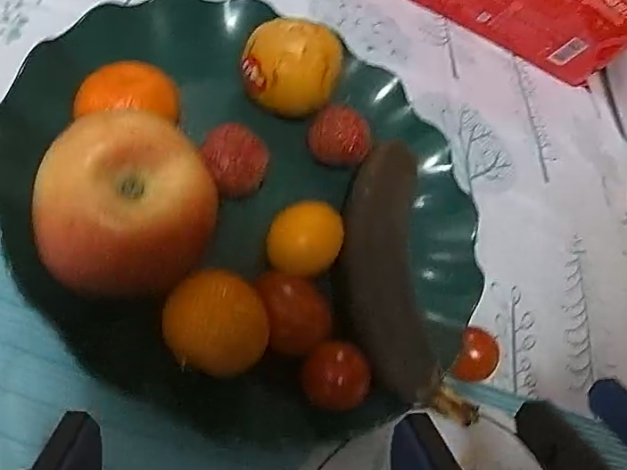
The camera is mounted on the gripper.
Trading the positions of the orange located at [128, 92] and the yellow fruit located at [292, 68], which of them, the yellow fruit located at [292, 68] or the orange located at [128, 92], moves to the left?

The yellow fruit

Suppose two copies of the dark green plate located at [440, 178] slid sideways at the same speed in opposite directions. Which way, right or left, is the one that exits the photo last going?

Left

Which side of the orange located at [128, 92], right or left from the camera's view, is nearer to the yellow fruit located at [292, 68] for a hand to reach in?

Right

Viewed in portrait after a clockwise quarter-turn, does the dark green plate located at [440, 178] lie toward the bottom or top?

Bottom

